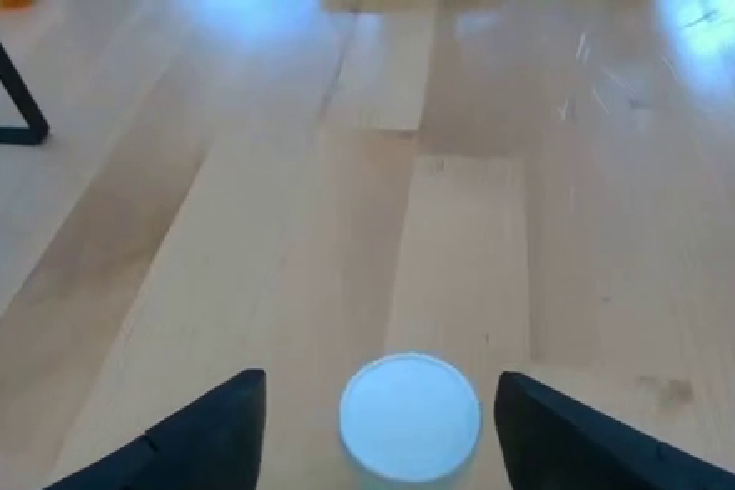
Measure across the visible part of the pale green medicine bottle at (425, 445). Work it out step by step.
Real size ~ 2.4 cm
Edge pixels: (352, 463), (480, 432)
Apparent size = sqrt((480 - 352)**2 + (463 - 432)**2) = 132 px
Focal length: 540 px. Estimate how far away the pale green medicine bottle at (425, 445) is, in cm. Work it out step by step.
Distance from the camera = focal length * real size / apparent size = 540 * 2.4 / 132 = 9.8 cm
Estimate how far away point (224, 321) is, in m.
0.190
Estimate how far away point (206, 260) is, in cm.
20.8
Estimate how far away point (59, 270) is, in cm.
21.1
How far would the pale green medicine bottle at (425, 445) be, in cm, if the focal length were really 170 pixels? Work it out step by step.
Distance from the camera = focal length * real size / apparent size = 170 * 2.4 / 132 = 3.1 cm
